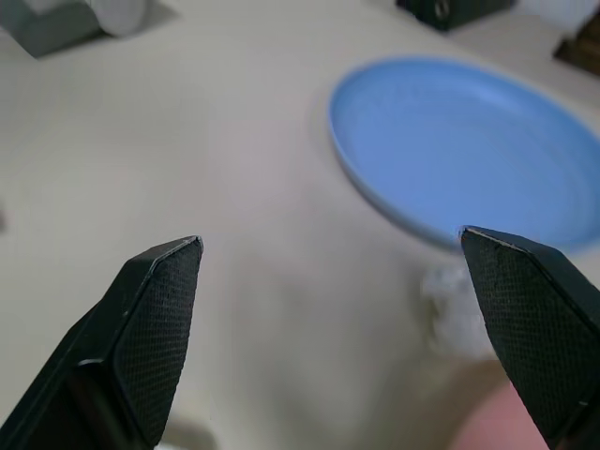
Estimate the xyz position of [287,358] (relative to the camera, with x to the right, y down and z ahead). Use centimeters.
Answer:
(-0.4, 5.8, 16.0)

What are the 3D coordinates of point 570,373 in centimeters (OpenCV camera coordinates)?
(4.6, 2.5, 6.2)

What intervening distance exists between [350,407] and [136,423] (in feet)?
0.361

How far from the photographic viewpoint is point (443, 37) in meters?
0.424

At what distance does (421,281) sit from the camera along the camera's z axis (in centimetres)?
19.5

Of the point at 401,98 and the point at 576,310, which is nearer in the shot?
the point at 576,310

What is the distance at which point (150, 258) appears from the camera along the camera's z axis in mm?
75

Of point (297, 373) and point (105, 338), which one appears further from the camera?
point (297, 373)

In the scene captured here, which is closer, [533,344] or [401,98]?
[533,344]

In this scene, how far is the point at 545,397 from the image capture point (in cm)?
6.8

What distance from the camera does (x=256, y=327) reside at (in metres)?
0.165

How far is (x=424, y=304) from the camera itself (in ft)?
0.611

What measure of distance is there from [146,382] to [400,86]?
30.0cm

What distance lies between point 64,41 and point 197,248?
29.1 cm

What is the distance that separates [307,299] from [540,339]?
0.120 meters

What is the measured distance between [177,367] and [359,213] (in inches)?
6.27

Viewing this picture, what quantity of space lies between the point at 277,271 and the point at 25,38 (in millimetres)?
262

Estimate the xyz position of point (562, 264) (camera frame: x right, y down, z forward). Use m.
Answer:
(0.052, 0.008, 0.071)

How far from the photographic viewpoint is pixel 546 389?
0.068 metres

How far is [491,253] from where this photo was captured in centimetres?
8.7

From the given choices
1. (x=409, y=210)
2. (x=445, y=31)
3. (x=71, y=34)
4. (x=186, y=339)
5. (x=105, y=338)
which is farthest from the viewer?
(x=445, y=31)

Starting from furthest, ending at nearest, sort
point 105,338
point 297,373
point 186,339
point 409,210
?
point 409,210 → point 297,373 → point 186,339 → point 105,338

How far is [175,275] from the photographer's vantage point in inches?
3.20
